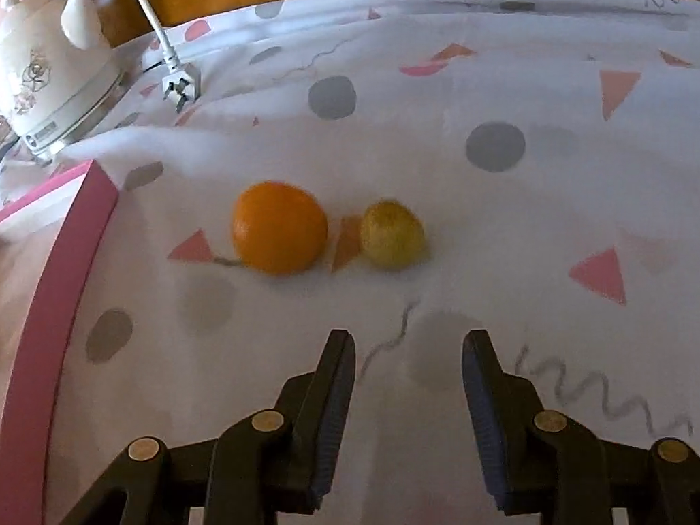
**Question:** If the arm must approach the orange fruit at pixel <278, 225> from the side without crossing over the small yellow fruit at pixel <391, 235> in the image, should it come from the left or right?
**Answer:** Left.

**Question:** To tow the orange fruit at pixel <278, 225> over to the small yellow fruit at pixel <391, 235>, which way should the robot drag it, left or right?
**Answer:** Right.

